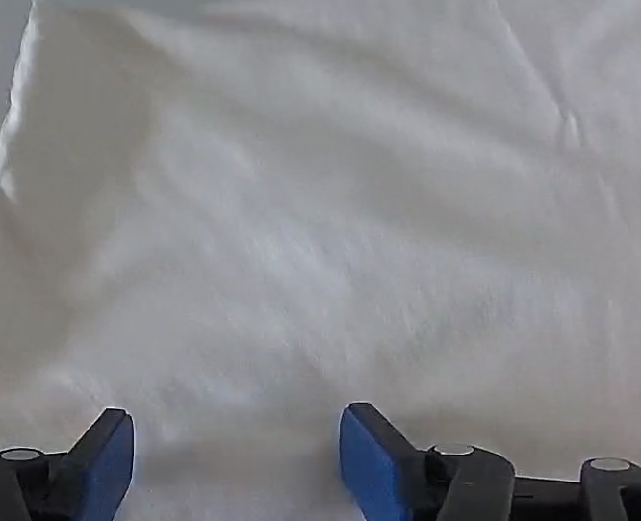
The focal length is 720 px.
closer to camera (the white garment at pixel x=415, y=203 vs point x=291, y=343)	Point x=291, y=343.
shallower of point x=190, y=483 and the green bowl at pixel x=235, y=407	No green bowl in view.
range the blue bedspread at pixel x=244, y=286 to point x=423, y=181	Can't see any blue bedspread.
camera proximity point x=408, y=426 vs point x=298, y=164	Point x=408, y=426.
